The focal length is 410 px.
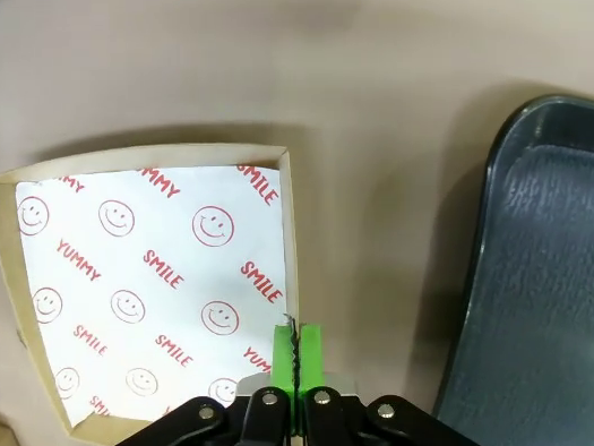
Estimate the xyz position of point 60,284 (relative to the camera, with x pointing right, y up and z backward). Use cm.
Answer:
(-11.2, -2.8, -17.0)

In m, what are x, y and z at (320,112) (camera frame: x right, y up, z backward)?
(0.009, 0.041, -0.149)

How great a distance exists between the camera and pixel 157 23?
0.14m

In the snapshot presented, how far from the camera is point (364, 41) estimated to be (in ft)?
0.46

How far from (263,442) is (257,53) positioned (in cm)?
12.8

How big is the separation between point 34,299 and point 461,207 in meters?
0.20

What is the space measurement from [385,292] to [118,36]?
15.4cm

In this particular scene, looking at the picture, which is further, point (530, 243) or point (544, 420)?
point (544, 420)

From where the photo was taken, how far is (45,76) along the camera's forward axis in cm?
15.0

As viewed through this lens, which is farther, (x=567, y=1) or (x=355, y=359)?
(x=355, y=359)

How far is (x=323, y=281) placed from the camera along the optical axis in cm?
16.9

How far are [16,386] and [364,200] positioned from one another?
24.3 cm

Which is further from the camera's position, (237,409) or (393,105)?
(393,105)

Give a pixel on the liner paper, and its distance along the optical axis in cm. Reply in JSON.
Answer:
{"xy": [143, 286], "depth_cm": 16.7}

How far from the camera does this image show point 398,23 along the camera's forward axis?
0.448 ft

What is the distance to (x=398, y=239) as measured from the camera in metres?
0.16

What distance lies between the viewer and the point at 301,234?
0.535 feet

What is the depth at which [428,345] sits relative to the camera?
175 mm
